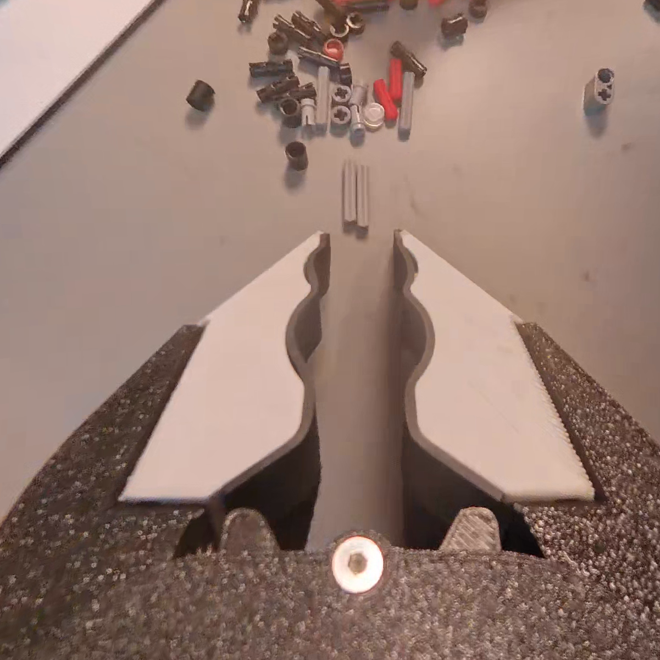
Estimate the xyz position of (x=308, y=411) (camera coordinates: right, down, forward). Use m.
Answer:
(-0.003, 0.014, 0.079)

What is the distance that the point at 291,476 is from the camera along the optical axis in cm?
7.3

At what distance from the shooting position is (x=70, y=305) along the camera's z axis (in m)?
0.157

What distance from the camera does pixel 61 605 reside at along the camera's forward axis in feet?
0.193

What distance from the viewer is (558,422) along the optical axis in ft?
0.240

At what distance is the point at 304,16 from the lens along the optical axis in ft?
0.536

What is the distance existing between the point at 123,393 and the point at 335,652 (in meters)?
0.056

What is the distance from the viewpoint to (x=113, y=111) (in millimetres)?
164

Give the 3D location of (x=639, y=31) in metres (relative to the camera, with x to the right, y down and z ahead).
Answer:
(0.124, -0.119, 0.154)

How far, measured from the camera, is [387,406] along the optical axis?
14.7 centimetres

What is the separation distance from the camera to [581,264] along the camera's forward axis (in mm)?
147

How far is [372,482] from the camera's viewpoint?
0.476 ft

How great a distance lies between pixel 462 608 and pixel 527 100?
0.169 m

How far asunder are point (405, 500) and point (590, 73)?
0.171 m

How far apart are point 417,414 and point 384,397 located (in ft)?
0.234

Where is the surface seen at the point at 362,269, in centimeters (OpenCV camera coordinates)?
(1.2, -2.2, 15.2)
